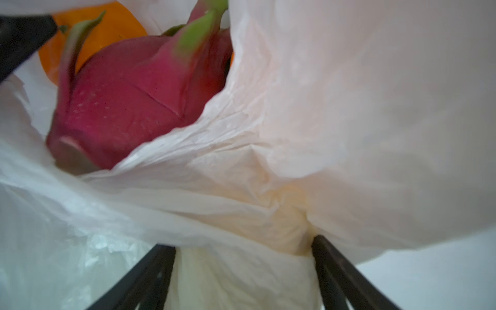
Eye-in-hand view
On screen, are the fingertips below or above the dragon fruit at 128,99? below
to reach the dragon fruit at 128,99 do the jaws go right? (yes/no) no
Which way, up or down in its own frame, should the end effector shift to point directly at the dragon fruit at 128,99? up
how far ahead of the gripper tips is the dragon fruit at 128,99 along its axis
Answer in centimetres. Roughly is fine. about 2 cm
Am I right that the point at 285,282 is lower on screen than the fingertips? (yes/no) yes
